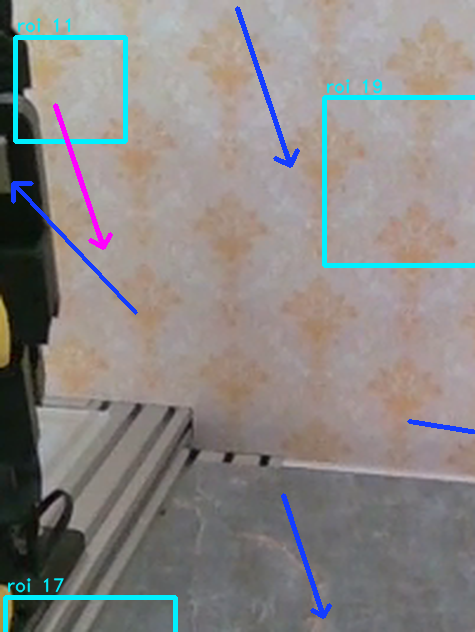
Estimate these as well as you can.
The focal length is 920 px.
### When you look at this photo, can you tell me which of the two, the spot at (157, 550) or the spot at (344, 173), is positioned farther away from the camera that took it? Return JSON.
{"estimate": "spot at (344, 173)"}

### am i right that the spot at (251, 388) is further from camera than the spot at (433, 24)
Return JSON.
{"estimate": true}

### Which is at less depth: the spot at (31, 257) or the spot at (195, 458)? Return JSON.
{"estimate": "spot at (31, 257)"}

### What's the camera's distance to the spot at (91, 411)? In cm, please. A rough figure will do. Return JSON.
{"estimate_cm": 80}

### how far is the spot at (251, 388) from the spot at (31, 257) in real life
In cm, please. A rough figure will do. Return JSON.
{"estimate_cm": 61}

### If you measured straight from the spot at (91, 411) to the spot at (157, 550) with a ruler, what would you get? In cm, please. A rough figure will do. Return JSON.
{"estimate_cm": 23}

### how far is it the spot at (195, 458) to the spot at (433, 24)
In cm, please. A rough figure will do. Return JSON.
{"estimate_cm": 37}

